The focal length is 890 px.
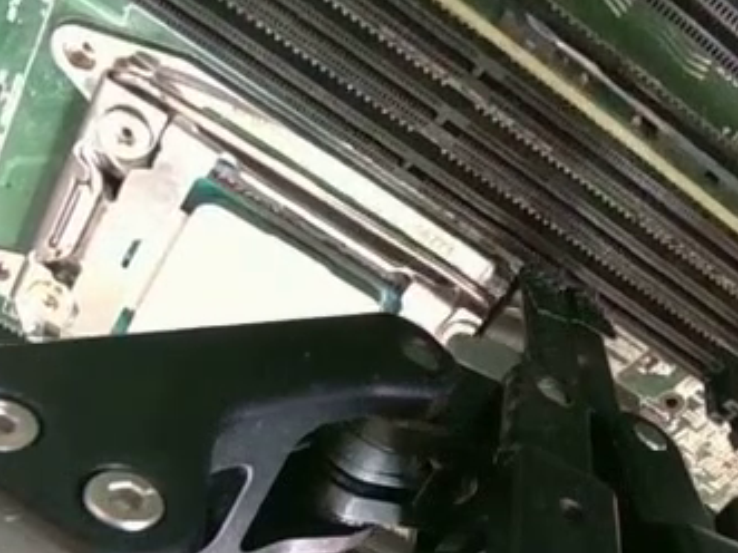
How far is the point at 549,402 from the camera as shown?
11.4cm

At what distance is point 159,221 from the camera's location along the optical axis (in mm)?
166

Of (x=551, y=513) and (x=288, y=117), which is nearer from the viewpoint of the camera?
(x=551, y=513)

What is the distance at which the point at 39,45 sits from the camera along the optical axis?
0.521 feet

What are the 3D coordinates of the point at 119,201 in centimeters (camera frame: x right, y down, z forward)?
(-4.3, -1.3, 16.5)

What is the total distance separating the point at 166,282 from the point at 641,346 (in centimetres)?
9.2

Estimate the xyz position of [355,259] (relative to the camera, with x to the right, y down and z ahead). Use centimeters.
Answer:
(-0.2, -0.3, 16.4)

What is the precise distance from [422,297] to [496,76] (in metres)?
0.04

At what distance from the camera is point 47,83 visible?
16.3 cm

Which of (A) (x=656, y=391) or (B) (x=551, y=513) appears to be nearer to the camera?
(B) (x=551, y=513)

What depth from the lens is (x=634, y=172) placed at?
14.2cm

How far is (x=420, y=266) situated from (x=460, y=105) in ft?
0.11

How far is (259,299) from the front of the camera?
0.559 feet

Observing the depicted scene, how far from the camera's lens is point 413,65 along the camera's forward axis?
5.60 inches

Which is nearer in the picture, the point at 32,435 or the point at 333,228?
the point at 32,435

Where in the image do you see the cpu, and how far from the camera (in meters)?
(255, 266), 0.166 meters

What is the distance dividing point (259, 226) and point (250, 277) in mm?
11

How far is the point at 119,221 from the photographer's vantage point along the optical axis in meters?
0.17
